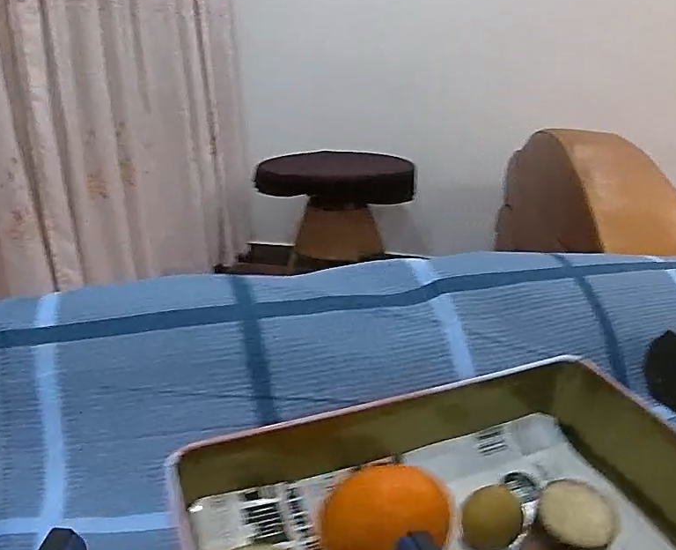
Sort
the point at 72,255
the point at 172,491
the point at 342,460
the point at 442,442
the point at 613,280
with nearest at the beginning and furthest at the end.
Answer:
the point at 172,491
the point at 342,460
the point at 442,442
the point at 613,280
the point at 72,255

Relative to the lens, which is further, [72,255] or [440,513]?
[72,255]

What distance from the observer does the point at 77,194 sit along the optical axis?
1.393 m

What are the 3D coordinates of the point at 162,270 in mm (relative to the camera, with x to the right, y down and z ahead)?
(-644, -29, 1940)

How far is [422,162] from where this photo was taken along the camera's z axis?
7.986 ft

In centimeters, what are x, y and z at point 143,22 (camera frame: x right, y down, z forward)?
(-63.2, -94.2, 171.7)

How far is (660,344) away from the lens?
12.3 cm

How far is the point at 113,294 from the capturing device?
0.269 m

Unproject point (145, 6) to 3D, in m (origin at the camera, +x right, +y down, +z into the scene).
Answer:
(-0.624, -1.007, 1.708)

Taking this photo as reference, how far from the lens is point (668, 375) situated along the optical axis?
0.384ft

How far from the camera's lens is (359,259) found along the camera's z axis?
211.6 centimetres

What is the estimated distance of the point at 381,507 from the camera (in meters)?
0.159

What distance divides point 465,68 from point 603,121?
2.127ft

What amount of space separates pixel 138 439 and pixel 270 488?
2.84 inches

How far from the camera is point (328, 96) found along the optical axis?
7.864 feet

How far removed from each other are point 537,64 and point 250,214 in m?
1.527

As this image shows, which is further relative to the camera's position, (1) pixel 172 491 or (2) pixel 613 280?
(2) pixel 613 280

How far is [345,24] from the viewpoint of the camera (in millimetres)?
2259

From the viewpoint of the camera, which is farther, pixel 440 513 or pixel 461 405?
pixel 461 405

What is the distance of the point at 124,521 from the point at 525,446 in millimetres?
191

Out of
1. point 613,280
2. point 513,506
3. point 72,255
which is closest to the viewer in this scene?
point 513,506

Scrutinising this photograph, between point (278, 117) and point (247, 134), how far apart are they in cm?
16.8

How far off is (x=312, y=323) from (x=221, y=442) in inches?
3.98
